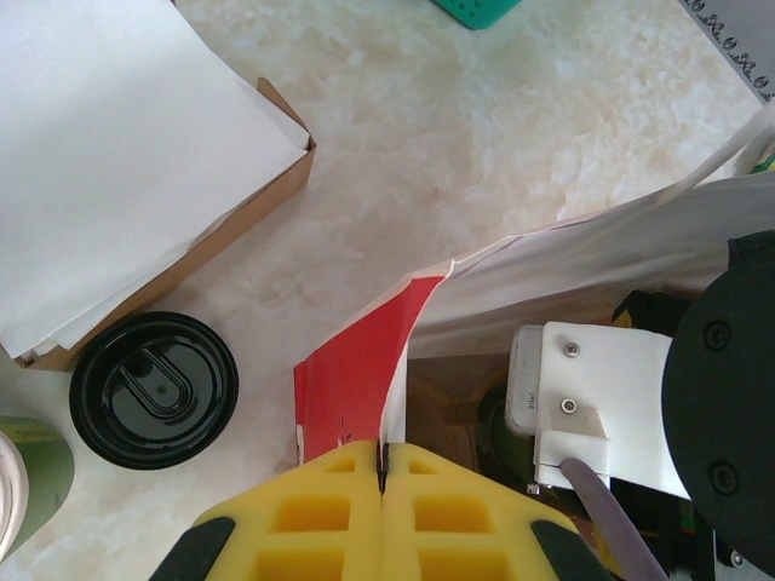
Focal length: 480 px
You're trying to reach the cardboard box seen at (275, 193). Move left or right? Answer in a sentence.
It's left for the cardboard box.
You're trying to reach the black round lid seen at (154, 378). Move left or right? Answer in a sentence.
It's left for the black round lid seen at (154, 378).
I need the approach-axis distance from the fingertips to the black round lid seen at (154, 378). A rough figure will do. Answer in a sentence.
It's 162mm.
